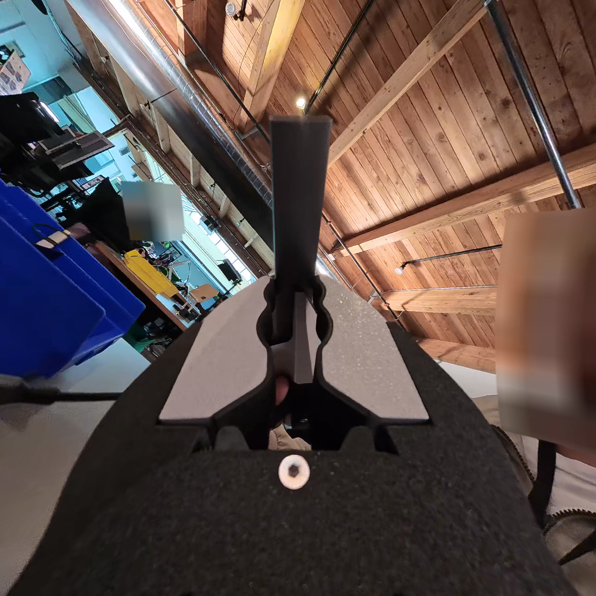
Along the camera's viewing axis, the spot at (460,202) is 246 cm out.
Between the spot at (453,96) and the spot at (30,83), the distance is 768 cm.
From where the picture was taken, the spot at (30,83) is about 498 cm away.
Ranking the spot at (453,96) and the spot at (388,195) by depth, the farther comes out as the spot at (388,195).
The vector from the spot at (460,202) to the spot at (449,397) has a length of 301 cm.
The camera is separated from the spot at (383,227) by 357 cm.
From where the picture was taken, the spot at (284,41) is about 268 cm away.
